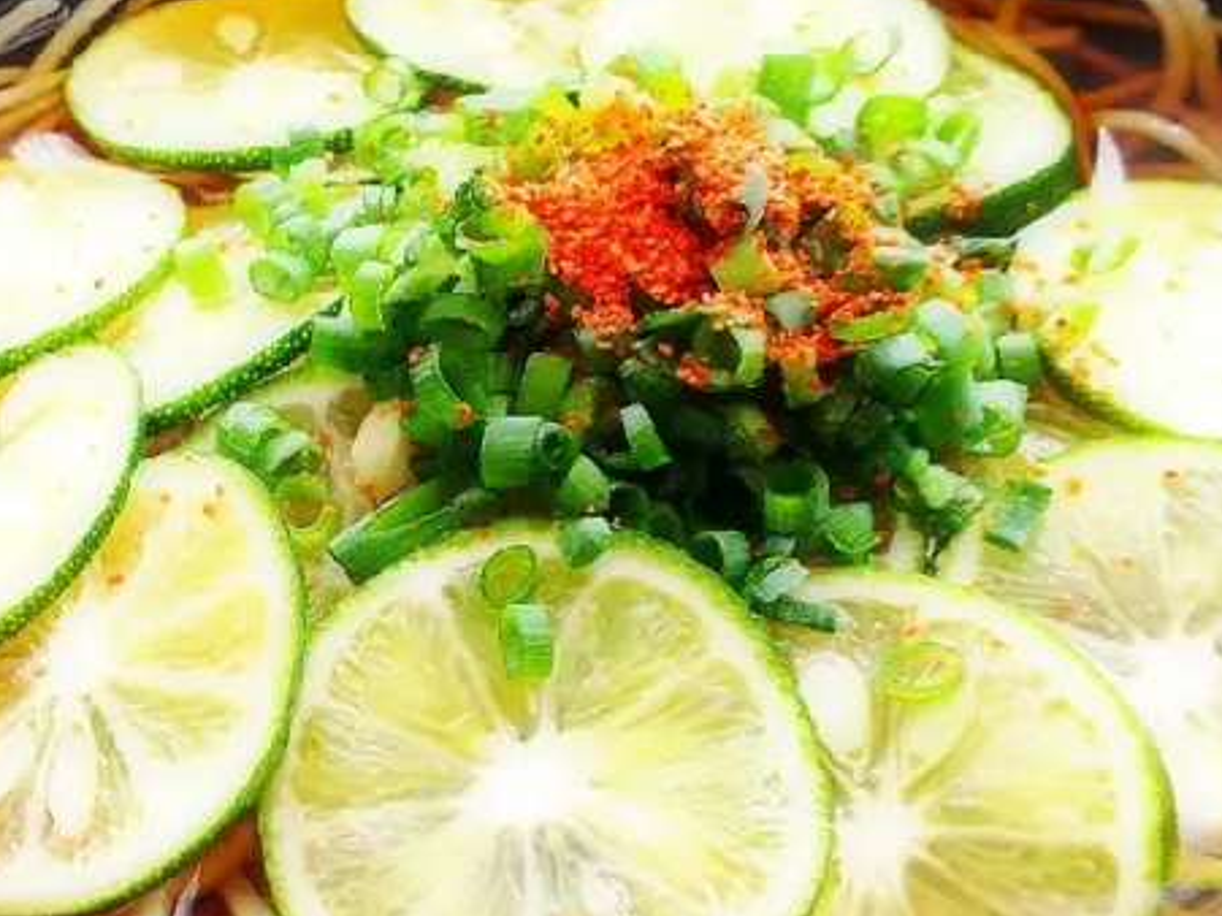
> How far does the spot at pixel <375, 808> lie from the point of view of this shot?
about 9.4 inches
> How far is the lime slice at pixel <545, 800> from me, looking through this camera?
about 9.3 inches
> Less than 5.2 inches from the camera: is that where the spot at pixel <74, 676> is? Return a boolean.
false
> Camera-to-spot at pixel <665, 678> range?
about 9.4 inches
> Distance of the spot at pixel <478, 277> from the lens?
about 9.9 inches
